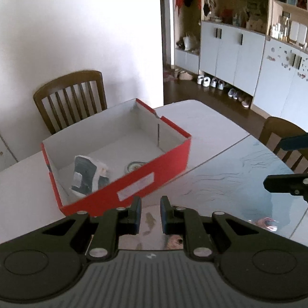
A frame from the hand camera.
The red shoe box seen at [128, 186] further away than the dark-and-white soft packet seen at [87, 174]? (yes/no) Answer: no
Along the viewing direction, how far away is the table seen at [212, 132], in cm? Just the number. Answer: 52.7
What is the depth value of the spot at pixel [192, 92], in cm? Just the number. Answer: 232.4
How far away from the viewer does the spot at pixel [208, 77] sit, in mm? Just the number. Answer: 2385
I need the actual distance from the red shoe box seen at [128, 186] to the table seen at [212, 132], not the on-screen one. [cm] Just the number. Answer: 33.5
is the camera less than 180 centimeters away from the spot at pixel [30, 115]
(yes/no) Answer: yes
